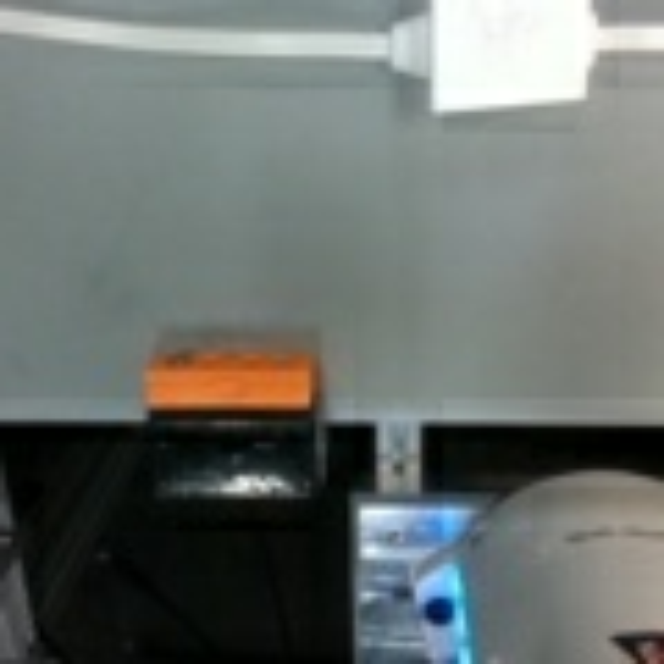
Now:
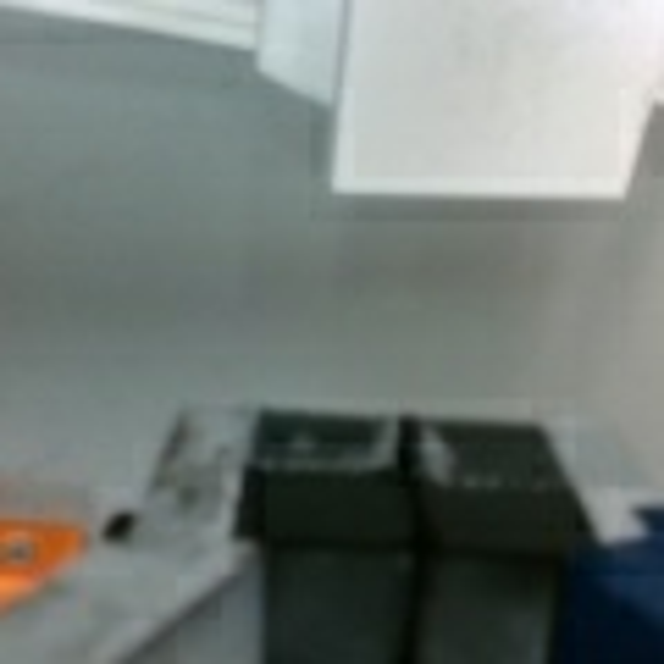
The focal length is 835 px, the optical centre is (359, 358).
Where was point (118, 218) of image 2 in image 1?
[327, 160]
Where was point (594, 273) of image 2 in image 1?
[591, 155]
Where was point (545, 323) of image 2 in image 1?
[567, 189]
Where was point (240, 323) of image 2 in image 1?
[394, 212]
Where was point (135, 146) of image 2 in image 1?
[334, 120]
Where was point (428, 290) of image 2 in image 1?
[497, 178]
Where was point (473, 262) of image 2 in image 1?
[520, 158]
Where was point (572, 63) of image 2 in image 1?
[544, 31]
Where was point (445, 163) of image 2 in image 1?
[489, 90]
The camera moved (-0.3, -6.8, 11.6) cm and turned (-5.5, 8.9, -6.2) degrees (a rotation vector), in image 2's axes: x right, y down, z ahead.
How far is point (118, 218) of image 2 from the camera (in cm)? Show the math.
In image 1: (327, 160)
Lens distortion: small
With the camera's turn undone = (327, 160) rotated by (5.5, -8.9, 6.2) degrees = (220, 59)
Parallax in y = 59 − 218 = -159 px
Pixels from centre = 59 − 358 = -299 px
Depth = (focal length × move down − pixels from centre × move ahead) / parallax = (835 × (-6.8) − (-299) × 11.6) / (-159) = (-5678 − (-3468.4)) / (-159) = -2209.6 / (-159) = 13.9 cm
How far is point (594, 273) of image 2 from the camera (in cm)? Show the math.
In image 1: (591, 155)
Lens distortion: small
With the camera's turn undone = (591, 155) rotated by (5.5, -8.9, 6.2) degrees = (485, 95)
Parallax in y = 95 − 273 = -178 px
Pixels from centre = 95 − 358 = -263 px
Depth = (focal length × move down − pixels from centre × move ahead) / parallax = (835 × (-6.8) − (-263) × 11.6) / (-178) = (-5678 − (-3050.8)) / (-178) = -2627.2 / (-178) = 14.8 cm
